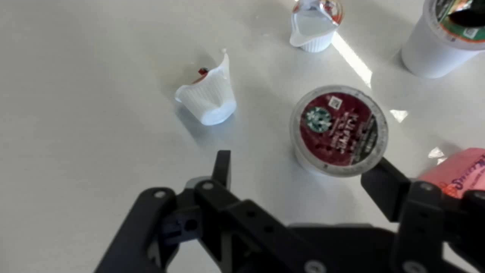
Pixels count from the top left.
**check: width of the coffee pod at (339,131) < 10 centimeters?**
Yes.

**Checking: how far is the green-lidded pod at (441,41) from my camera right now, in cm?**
Its depth is about 15.9 centimeters.

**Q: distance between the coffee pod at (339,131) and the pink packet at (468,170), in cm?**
Best guess: 9.0 centimeters.

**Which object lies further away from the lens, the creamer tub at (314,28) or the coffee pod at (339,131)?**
The creamer tub is more distant.

